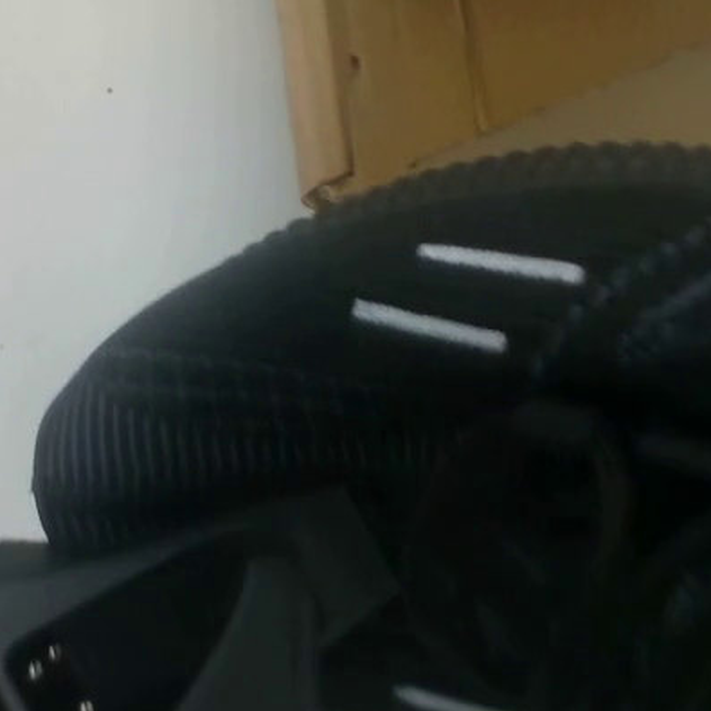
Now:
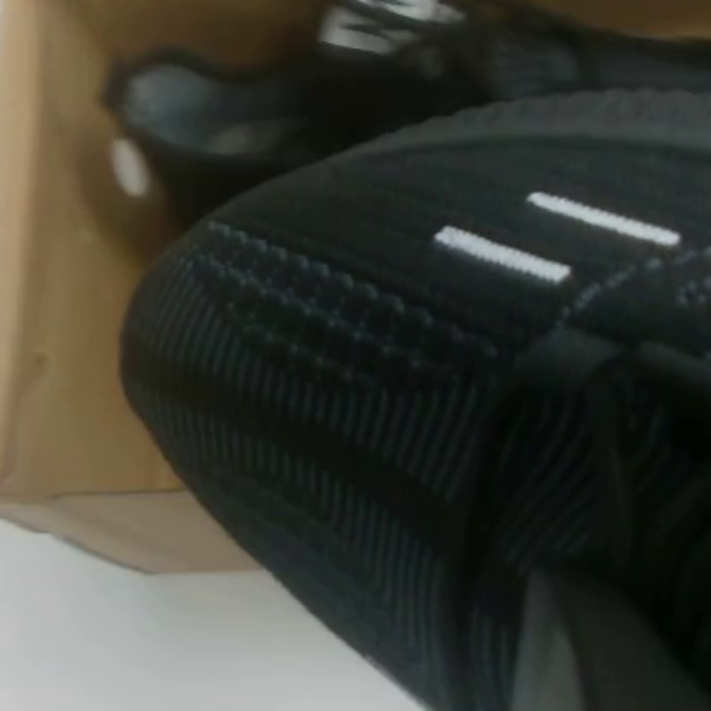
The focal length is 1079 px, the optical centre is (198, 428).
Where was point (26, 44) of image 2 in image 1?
out of view
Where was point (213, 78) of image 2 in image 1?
out of view
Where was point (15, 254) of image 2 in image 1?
out of view
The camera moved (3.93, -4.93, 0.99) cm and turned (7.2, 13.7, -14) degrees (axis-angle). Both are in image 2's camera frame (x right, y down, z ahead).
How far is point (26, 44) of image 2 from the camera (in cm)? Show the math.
Same point in image 1: out of view, so can't triangulate
Estimated depth: about 41.4 cm
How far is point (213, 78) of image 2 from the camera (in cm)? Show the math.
Same point in image 1: out of view, so can't triangulate
Estimated depth: about 40.1 cm
